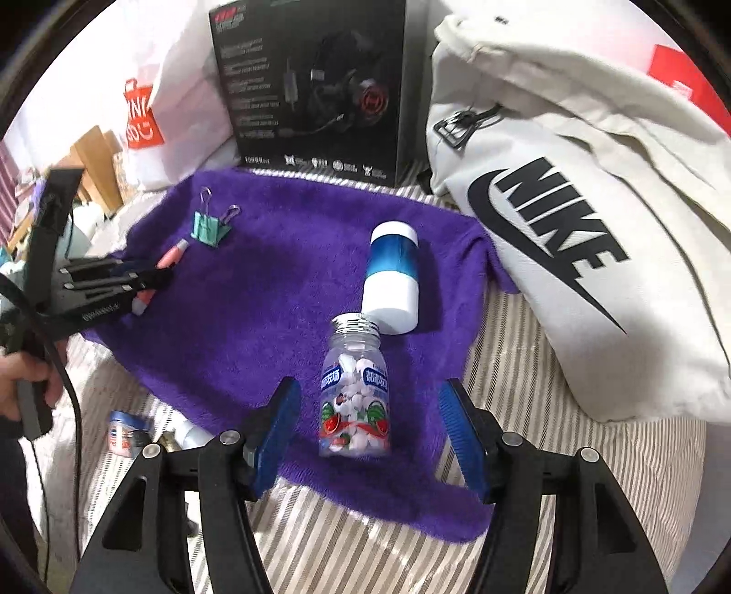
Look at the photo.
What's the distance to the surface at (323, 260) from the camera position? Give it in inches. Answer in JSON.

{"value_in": 9}

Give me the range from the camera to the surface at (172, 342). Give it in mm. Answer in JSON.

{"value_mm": 183}

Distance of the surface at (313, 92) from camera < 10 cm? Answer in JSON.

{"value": false}

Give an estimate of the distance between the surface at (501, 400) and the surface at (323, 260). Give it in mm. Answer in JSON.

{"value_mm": 170}

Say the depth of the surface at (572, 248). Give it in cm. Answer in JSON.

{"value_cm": 13}

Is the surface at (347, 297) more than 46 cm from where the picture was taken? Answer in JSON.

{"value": false}

